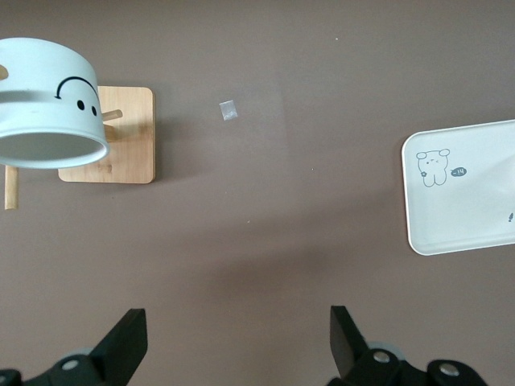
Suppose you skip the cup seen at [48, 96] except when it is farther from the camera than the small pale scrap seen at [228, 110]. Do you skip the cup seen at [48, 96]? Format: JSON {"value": "yes"}
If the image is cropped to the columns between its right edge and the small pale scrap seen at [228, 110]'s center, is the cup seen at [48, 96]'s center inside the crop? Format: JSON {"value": "no"}
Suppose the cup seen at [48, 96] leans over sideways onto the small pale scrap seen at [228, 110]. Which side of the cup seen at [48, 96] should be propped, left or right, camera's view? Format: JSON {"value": "right"}
